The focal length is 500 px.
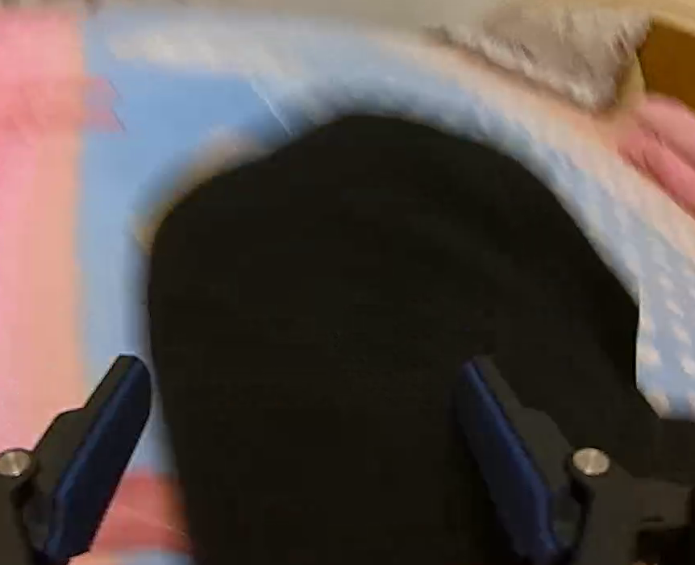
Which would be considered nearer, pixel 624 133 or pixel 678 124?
pixel 678 124

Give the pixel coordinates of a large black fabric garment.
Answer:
(380, 330)

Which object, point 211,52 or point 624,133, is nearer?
point 211,52

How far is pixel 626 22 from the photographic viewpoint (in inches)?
45.26

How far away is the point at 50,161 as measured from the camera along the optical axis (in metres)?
0.410

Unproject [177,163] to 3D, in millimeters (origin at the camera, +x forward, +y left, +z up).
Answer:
(469, 171, 119)

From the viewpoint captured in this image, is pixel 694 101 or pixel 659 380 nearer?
pixel 659 380

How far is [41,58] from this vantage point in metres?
0.618

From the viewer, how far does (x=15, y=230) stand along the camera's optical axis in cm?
32.3

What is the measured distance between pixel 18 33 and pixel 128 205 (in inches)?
25.49

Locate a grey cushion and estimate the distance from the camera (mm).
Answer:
[548, 48], 1271 mm

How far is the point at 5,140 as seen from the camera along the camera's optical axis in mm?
416

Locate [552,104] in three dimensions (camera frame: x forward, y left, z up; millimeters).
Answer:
(1119, -528, 435)

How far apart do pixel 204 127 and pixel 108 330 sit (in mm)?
340

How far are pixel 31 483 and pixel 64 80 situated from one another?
0.690 metres

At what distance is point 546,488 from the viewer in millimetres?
75

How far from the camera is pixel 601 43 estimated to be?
118.1 cm

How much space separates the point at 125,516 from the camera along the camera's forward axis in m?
0.200

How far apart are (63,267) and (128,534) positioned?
202 mm
